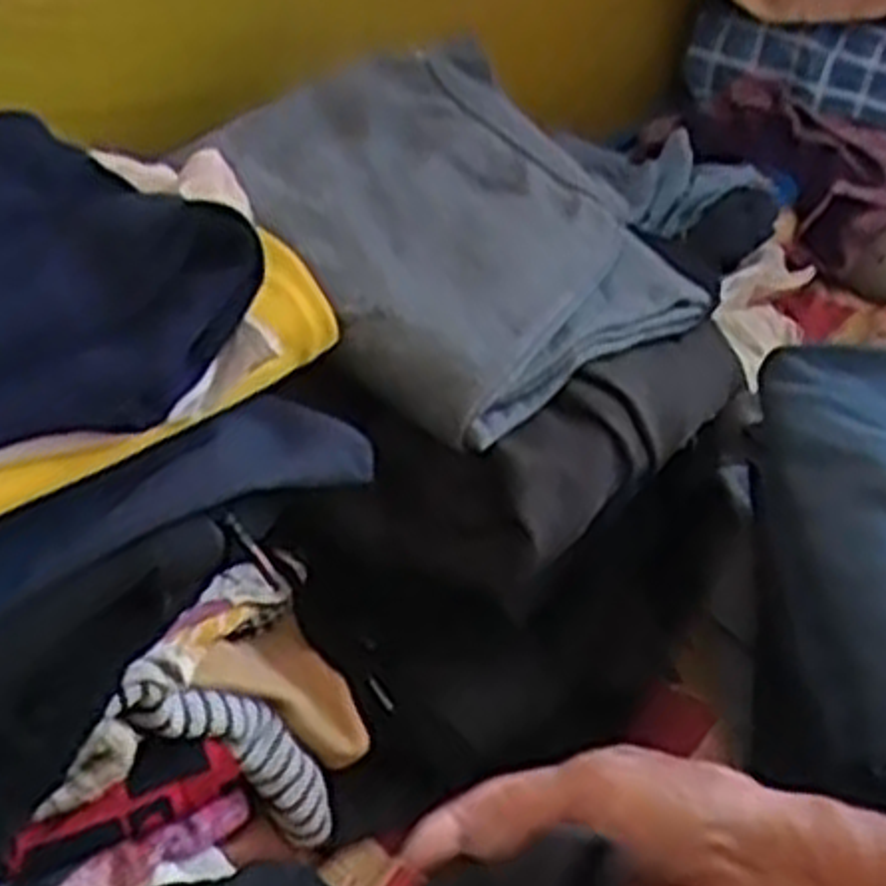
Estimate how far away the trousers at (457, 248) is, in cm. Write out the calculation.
Opposite edges: (321, 79), (533, 415)
Actual size: about 22.1 cm
Apparent size = sqrt((533 - 321)^2 + (415 - 79)^2) = 397 px
Focal length: about 1390 px
Depth = focal length * actual size / apparent size = 1390 * 22.1 / 397 = 77.4 cm
